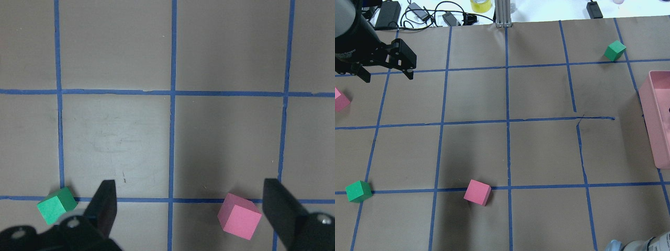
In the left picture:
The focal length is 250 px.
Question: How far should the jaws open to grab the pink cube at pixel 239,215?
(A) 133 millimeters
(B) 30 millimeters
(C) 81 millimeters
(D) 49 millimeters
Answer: (C) 81 millimeters

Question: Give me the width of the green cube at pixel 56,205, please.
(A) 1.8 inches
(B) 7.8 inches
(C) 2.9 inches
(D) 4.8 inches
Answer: (A) 1.8 inches

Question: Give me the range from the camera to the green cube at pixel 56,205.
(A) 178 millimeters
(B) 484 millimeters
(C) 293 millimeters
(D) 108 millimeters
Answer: (B) 484 millimeters

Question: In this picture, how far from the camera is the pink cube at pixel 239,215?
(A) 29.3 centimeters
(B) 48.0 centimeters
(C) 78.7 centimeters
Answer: (B) 48.0 centimeters

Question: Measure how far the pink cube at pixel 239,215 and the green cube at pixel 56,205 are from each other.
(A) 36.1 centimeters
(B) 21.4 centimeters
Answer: (A) 36.1 centimeters

